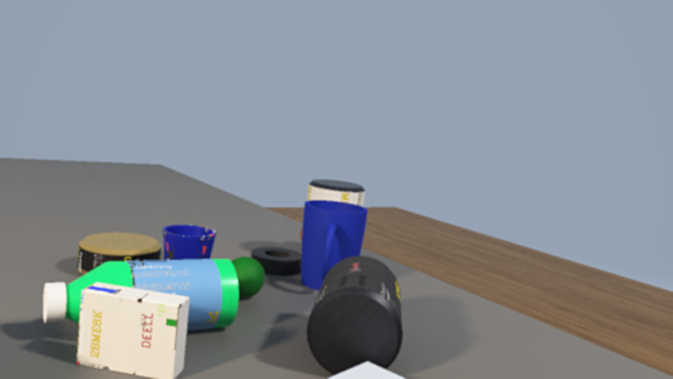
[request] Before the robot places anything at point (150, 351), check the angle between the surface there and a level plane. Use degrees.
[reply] Approx. 90°
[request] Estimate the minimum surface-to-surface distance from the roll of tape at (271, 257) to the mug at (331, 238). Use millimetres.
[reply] Approx. 12 mm
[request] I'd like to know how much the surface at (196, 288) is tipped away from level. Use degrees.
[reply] Approx. 62°
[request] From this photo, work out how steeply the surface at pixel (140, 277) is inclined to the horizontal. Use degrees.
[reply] Approx. 38°
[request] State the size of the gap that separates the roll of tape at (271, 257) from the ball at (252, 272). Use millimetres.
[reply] Approx. 71 mm
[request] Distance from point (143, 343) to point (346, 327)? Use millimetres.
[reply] Approx. 148 mm
